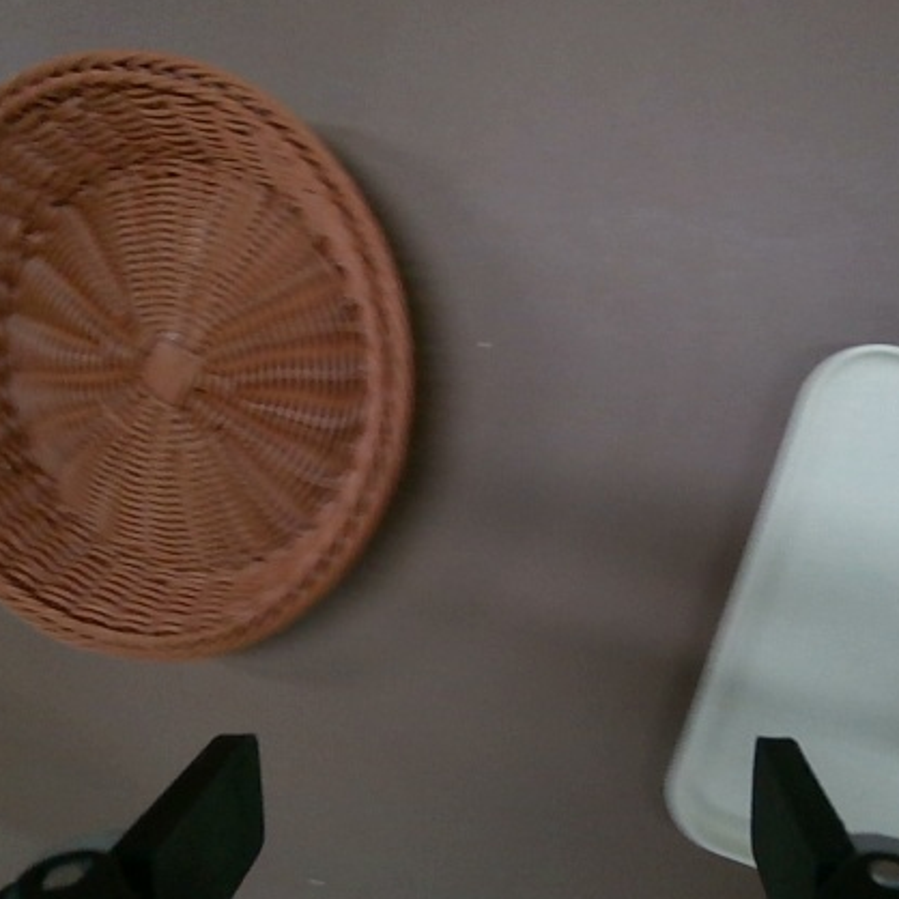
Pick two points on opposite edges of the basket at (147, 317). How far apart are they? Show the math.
Actual size ≈ 28.7 cm
Edge pixels: (147, 56), (147, 657)
Size in pixels = 657 - 56 = 601 px
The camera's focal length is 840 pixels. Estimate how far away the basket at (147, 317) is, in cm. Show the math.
Distance = focal length · actual size / size in pixels = 840 · 28.7 / 601 = 40.1 cm
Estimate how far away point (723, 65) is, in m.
0.38
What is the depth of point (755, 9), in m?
0.38
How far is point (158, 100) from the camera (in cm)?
39.0
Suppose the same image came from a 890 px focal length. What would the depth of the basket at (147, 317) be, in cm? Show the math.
Distance = focal length · actual size / size in pixels = 890 · 28.7 / 601 = 42.5 cm
